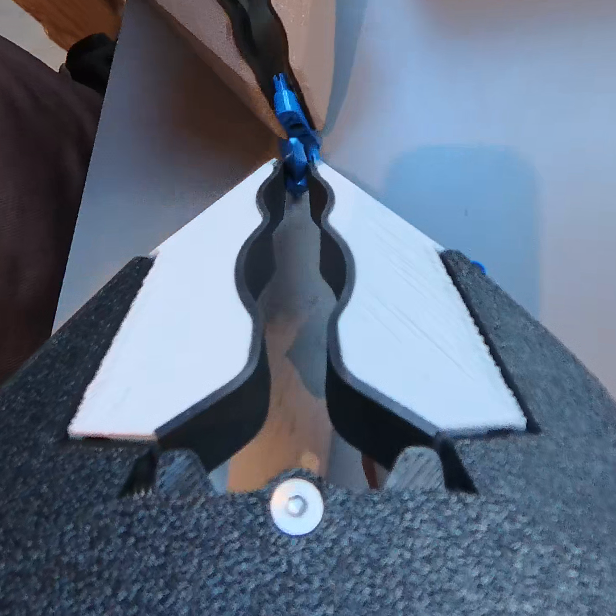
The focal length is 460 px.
the point at (388,331)-the point at (301,9) closer to camera:
point at (388,331)
the point at (311,422) vs the point at (91,166) farther:
point at (91,166)
the point at (144,345) depth value (centimeters):
7.8
sensor-to-point at (18,57) distance (centimeters):
23.4
sensor-to-point at (267,32) distance (centimeters):
17.6
the point at (388,331)–the point at (91,166) distance (centimeters):
17.0
